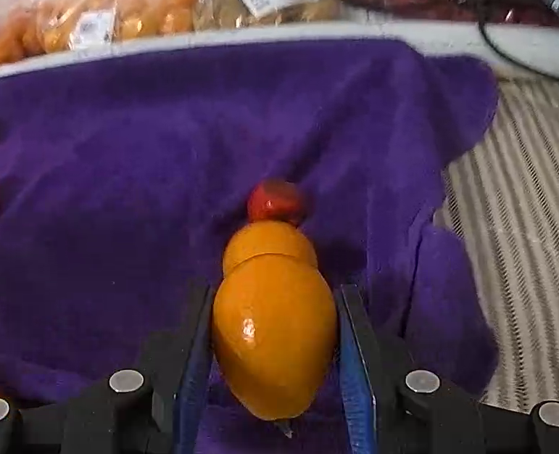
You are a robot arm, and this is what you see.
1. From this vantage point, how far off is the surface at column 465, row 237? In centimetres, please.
18.5 centimetres
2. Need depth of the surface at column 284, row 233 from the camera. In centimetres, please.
15.4 centimetres
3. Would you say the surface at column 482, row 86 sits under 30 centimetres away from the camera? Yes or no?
yes
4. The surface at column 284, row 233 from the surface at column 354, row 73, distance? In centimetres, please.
11.3 centimetres
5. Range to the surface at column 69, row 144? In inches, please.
10.3 inches
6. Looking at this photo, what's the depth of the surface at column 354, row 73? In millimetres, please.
222 millimetres
